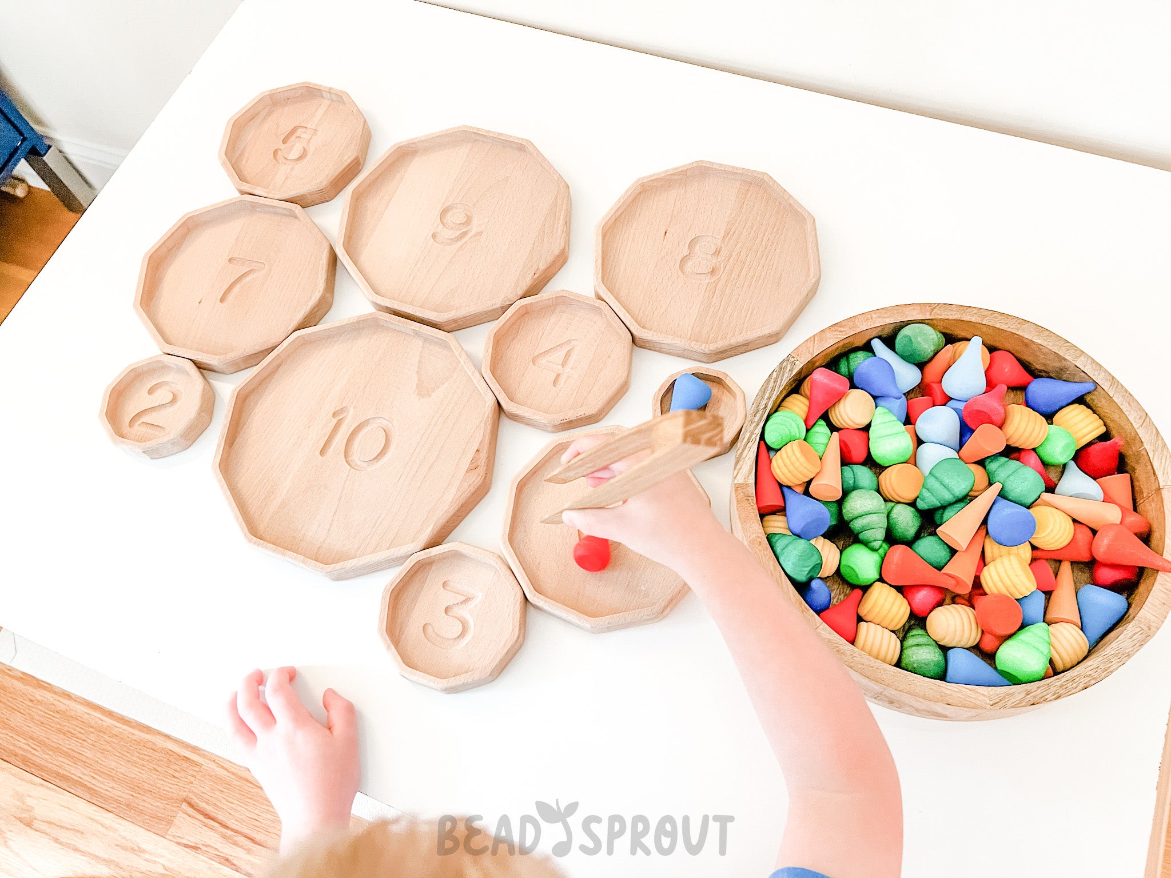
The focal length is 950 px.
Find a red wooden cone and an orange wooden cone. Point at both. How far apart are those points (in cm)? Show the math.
Red wooden cone: at (767, 483), depth ≈ 59.6 cm
Orange wooden cone: at (1084, 509), depth ≈ 58.1 cm
Offset across the image ≈ 19.1 cm
Depth offset = 59.6 − 58.1 = 1.5 cm
Distance = √(offset across the image² + depth offset²) = √(19.1² + 1.5²) = 19.2 cm
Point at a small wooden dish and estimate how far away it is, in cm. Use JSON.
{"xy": [357, 445], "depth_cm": 65.5}
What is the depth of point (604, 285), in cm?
68.6
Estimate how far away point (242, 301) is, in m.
0.706
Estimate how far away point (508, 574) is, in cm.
60.5
